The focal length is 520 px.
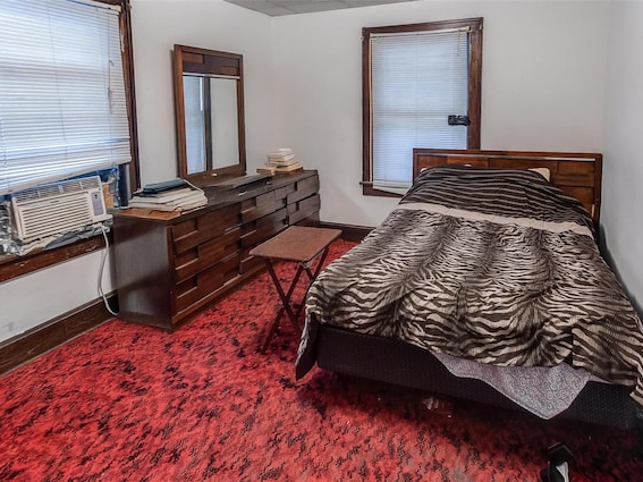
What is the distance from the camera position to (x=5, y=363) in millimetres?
2582

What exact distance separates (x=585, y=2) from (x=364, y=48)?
165 cm

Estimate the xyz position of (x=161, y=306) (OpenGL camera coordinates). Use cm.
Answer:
(-93, -38, -303)

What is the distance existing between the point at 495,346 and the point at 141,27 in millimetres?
2819

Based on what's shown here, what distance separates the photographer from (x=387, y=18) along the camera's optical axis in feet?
14.0

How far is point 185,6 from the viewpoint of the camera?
3.61 m

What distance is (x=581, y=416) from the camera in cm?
188

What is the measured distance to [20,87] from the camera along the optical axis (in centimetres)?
254

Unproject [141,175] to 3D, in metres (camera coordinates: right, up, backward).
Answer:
(-1.17, 0.43, -3.38)

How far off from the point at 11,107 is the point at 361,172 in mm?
2853

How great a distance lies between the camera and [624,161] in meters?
2.91

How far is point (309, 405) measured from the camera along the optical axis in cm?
229

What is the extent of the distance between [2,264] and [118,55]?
4.53 ft

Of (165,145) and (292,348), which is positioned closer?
(292,348)

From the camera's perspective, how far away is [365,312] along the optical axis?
2.14 m

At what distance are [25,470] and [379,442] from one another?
132 centimetres

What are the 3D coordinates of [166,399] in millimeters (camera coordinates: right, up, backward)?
(-701, -717, -2353)

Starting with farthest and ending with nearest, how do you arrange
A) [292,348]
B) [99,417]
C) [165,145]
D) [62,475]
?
1. [165,145]
2. [292,348]
3. [99,417]
4. [62,475]

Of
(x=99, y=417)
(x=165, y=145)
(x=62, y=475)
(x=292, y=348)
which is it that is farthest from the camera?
(x=165, y=145)

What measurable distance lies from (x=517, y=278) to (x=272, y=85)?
333 cm

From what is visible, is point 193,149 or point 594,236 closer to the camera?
point 594,236

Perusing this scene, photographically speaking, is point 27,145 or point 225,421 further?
point 27,145

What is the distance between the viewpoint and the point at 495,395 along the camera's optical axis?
1.99 metres
